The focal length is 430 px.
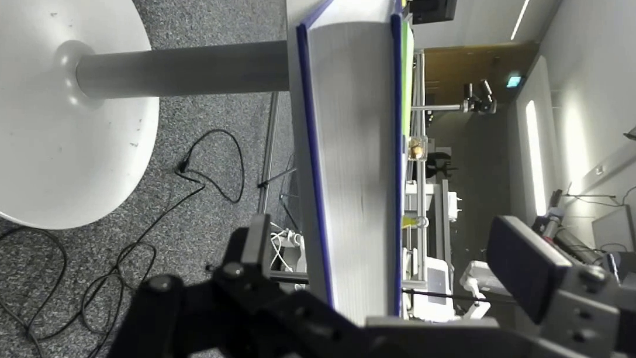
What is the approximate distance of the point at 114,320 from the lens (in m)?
0.992

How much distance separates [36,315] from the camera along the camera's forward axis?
0.793 m

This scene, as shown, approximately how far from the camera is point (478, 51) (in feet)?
16.157

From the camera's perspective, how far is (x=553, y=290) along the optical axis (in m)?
0.129

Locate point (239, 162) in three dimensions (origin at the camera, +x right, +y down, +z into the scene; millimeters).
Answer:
(-320, -65, 1712)

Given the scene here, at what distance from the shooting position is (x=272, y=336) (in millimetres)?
90

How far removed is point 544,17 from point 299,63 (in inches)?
215.67

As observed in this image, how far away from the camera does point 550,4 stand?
15.211ft

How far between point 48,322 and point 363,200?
2.917 feet

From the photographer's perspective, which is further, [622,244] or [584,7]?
[584,7]

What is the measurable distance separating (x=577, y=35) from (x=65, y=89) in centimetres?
469.4

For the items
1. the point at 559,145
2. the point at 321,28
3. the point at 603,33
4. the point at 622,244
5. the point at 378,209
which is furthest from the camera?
the point at 559,145

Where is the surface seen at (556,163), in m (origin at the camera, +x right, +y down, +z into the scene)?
(2.410, -0.157, 4.379)

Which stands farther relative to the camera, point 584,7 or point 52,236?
point 584,7

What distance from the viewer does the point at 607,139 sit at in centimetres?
356.8

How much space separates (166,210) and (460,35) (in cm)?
455.9

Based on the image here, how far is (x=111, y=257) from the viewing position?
3.253 ft

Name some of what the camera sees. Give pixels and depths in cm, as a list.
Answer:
- blue book [357, 145]: 16.1 cm
